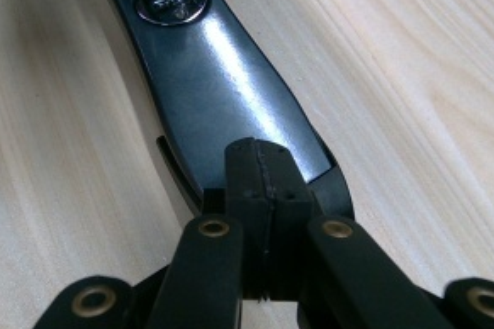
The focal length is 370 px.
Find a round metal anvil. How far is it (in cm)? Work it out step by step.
Position in the image: (174, 2)
Endpoints: (138, 1), (207, 1)
Size in pixels = 207 - 138 = 69 px
True size ~ 2.6 cm
Distance from the camera = focal length * true size / size in pixels = 370 * 2.6 / 69 = 13.9 cm
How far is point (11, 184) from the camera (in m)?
0.12
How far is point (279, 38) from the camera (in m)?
0.16
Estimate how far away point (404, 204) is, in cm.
13.4
